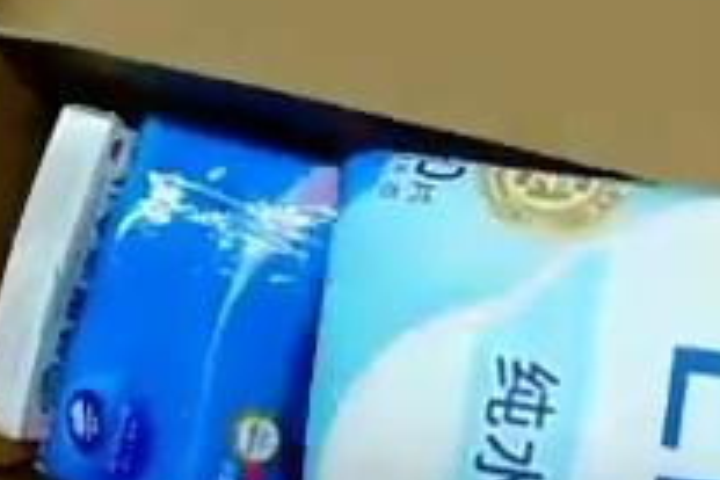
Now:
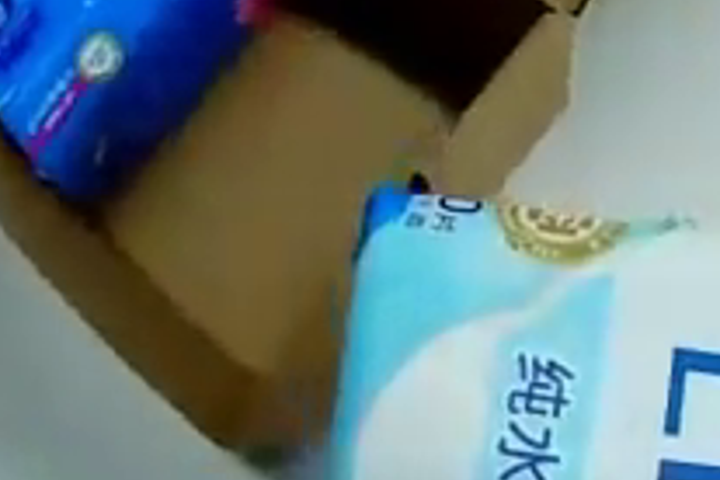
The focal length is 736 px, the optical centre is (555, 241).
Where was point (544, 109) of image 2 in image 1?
out of view
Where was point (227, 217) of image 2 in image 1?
out of view
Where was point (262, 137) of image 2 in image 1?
hidden
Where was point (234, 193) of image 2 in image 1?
out of view
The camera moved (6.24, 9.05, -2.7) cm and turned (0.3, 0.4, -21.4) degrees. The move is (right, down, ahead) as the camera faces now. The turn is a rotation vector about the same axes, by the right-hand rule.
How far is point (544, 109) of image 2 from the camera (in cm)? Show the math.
Same point in image 1: out of view, so can't triangulate
Depth by eye ≈ 25.4 cm
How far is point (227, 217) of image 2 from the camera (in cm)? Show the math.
Same point in image 1: out of view, so can't triangulate
Depth by eye ≈ 27.6 cm
